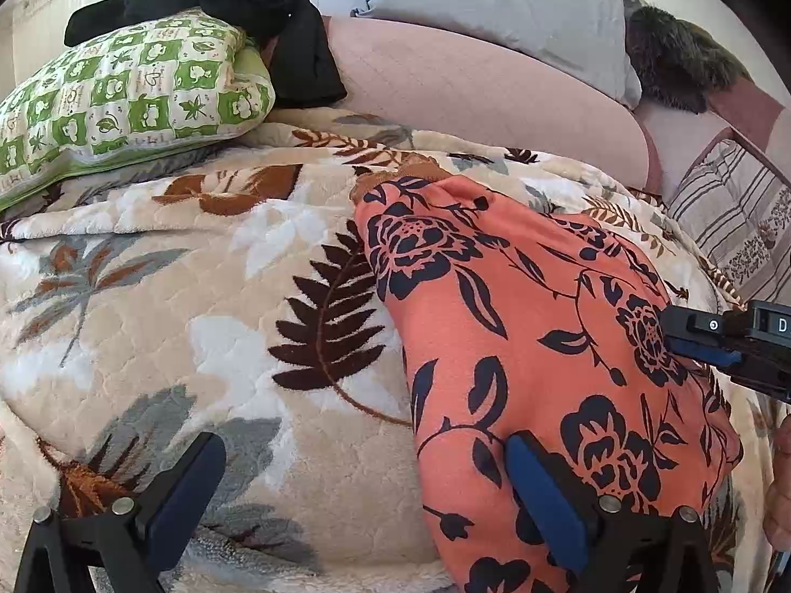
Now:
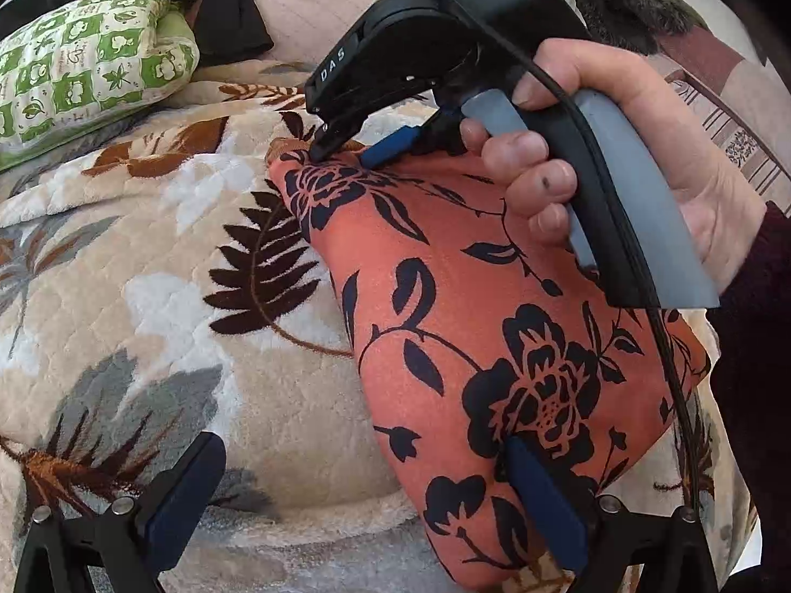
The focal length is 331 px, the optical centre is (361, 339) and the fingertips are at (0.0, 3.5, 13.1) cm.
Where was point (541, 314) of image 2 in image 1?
[607, 403]
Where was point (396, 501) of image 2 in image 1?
[435, 569]
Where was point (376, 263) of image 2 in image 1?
[455, 357]
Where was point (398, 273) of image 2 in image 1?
[476, 371]
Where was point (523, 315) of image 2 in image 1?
[588, 407]
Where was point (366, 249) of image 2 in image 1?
[447, 340]
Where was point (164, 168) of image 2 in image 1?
[236, 208]
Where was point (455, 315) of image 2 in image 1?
[523, 414]
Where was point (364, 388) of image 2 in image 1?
[424, 469]
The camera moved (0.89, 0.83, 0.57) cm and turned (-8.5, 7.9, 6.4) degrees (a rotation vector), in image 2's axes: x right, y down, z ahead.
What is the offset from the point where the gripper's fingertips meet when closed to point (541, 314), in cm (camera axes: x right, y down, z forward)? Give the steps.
Same point in image 1: (607, 403)
Lens distortion: too large to triangulate
Estimated depth ~ 12.0 cm
Right of the camera ~ 7.3 cm
Down from the camera ~ -1.0 cm
From the fingertips = (right, down, depth) - fingertips = (7.3, -1.0, 12.0) - (0.0, 3.5, 13.1) = (7.3, -4.5, -1.1) cm
Is that point where the fingertips would close? no
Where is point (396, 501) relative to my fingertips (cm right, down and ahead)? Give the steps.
Same point in image 1: (435, 569)
Lens distortion: too large to triangulate
Estimated depth ~ 11.5 cm
Right of the camera ~ 1.3 cm
Down from the camera ~ 6.2 cm
From the fingertips = (right, down, depth) - fingertips = (1.3, 6.2, 11.5) - (0.0, 3.5, 13.1) = (1.3, 2.7, -1.6) cm
Is that point where the fingertips would close? no
